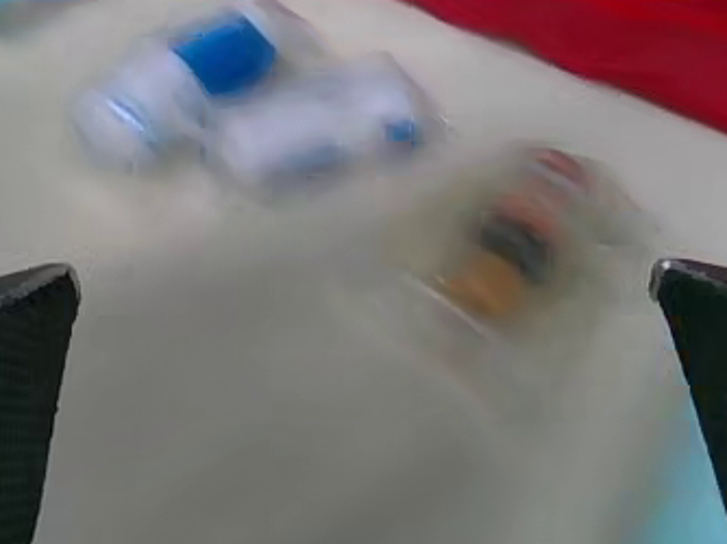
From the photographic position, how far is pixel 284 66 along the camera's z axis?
1.114 feet

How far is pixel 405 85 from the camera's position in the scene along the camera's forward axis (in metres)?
0.307

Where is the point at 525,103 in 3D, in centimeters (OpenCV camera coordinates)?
(6.1, -6.4, 33.0)

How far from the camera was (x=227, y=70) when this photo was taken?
29.6 cm

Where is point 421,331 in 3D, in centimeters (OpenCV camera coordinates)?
(1.6, 1.7, 24.8)

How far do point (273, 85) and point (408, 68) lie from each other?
60mm

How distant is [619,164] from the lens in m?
0.305

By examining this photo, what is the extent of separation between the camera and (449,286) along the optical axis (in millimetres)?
259

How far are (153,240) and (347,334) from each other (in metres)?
0.073

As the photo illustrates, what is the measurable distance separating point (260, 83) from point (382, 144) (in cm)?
5.3

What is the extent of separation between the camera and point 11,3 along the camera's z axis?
371mm

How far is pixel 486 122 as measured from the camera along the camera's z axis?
320mm

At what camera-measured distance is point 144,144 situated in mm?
297

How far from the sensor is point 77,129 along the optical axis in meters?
0.310

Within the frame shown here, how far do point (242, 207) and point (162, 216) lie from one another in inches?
1.06

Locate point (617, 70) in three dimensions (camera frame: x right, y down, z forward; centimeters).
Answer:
(9.6, -7.7, 33.6)

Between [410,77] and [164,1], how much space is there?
0.123m

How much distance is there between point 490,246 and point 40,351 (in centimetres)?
19.9
